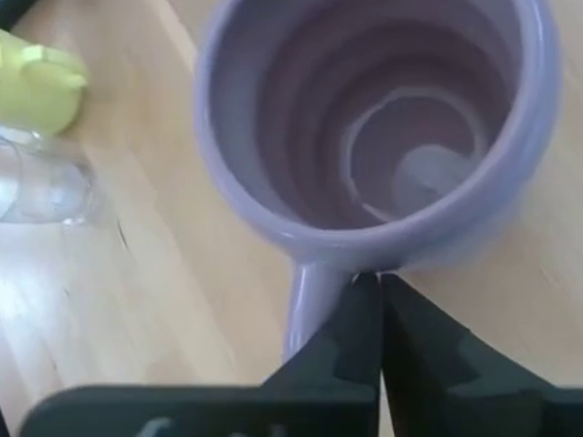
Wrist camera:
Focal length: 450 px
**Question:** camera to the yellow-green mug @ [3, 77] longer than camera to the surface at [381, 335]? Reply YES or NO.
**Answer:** YES.

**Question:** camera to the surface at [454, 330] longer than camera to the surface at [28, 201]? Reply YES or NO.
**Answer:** NO.

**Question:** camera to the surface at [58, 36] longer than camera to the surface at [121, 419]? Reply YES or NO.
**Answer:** YES.

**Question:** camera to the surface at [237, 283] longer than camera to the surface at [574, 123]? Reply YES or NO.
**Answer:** YES.

